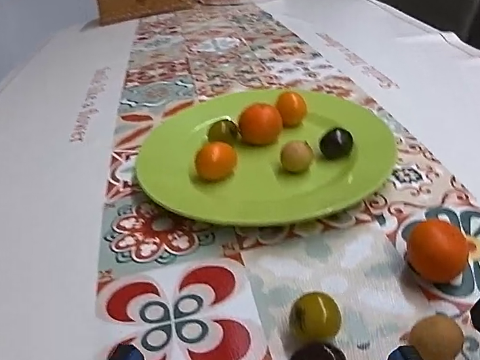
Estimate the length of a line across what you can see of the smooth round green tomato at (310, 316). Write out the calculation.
Actual size: about 2.6 cm
Opposite edges: (289, 316), (341, 316)
Size in pixels = 341 - 289 = 52 px
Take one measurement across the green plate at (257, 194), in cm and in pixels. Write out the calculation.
Actual size: about 21.2 cm
Opposite edges: (136, 164), (396, 151)
Size in pixels = sqrt((396 - 136)^2 + (164 - 151)^2) = 260 px
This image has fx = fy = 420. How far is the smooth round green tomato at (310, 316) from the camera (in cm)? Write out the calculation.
Depth = focal length * actual size / size in pixels = 420 * 2.6 / 52 = 21.0 cm
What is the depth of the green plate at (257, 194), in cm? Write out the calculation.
Depth = focal length * actual size / size in pixels = 420 * 21.2 / 260 = 34.2 cm
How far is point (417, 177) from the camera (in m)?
0.33
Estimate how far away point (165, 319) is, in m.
0.24
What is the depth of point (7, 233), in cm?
31.2
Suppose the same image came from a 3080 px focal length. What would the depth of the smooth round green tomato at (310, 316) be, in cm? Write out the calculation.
Depth = focal length * actual size / size in pixels = 3080 * 2.6 / 52 = 154.0 cm
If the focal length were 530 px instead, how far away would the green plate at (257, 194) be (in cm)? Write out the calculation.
Depth = focal length * actual size / size in pixels = 530 * 21.2 / 260 = 43.2 cm
